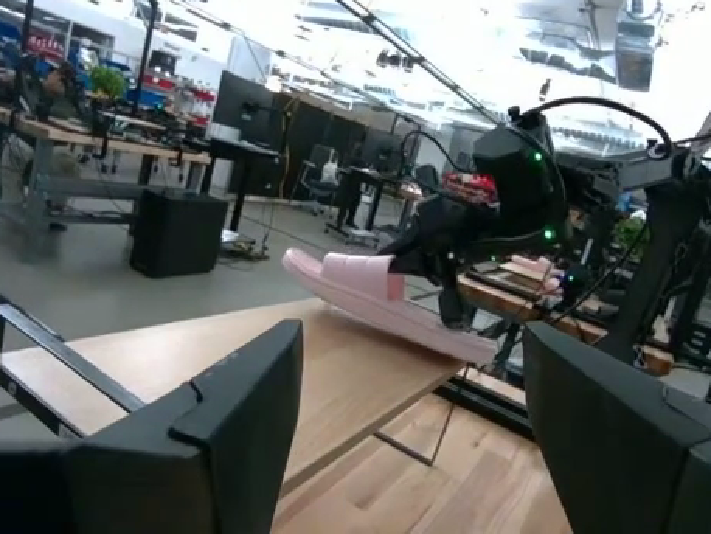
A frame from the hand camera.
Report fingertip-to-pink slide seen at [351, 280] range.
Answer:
about 42.3 centimetres
